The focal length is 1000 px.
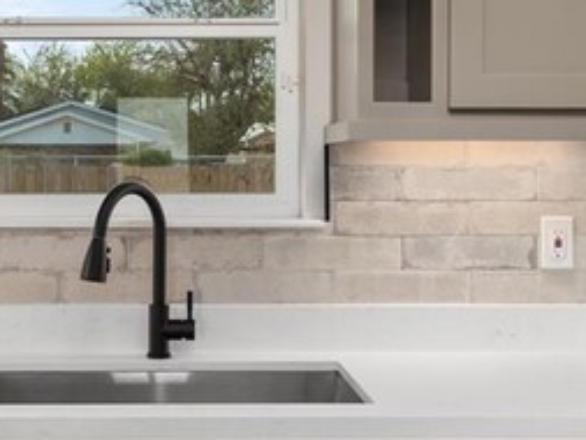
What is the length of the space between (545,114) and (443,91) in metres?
0.20

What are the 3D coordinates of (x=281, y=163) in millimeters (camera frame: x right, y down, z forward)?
(-29, -134, 2359)

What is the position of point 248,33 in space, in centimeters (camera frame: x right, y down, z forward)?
(-10, -44, 234)

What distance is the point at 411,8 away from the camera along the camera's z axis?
2166 mm

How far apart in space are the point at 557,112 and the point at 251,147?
702 millimetres

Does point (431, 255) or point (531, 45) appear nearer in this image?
point (531, 45)

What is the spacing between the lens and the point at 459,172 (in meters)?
2.32

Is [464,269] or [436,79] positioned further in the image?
[464,269]

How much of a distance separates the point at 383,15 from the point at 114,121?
2.17 ft

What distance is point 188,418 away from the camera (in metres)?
1.67

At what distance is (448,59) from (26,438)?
3.45 ft

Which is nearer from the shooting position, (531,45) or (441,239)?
(531,45)

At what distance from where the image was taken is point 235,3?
235 cm

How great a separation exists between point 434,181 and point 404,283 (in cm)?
24

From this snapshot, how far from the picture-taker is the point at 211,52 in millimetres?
2343

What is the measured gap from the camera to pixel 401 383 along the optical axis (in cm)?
199

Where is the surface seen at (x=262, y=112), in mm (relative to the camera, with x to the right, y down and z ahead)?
(-72, -255, 2360)

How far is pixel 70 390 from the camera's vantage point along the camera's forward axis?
213 centimetres

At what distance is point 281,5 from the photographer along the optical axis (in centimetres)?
235

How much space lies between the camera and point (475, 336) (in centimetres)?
232

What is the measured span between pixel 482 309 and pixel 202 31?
0.90 metres
